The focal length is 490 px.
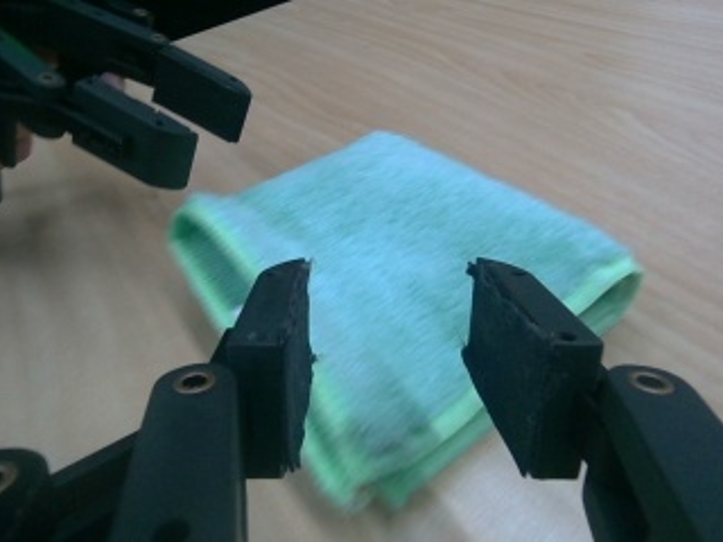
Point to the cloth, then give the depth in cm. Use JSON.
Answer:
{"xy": [403, 306], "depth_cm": 16.3}

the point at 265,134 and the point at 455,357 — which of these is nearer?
the point at 455,357

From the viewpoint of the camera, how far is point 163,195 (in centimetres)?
27.4

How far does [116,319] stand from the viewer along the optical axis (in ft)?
0.680

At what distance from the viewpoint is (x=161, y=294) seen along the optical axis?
21.5 centimetres

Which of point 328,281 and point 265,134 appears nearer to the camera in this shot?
point 328,281

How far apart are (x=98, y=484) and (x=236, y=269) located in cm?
11.9

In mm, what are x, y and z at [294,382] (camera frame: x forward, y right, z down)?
(78, -11, 18)

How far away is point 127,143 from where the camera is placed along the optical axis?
0.516ft

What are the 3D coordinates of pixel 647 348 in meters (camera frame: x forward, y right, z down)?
(0.165, 0.095, 0.026)

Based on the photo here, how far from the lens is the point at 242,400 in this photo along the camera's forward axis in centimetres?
7.2

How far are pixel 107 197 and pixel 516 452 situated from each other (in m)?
0.274

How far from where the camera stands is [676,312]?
0.175m

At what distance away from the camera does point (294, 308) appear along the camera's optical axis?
8.3cm

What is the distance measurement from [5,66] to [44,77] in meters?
0.014

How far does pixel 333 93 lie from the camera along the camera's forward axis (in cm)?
34.1

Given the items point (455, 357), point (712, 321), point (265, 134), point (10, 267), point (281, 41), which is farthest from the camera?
point (281, 41)

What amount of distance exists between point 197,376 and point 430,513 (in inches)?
3.74
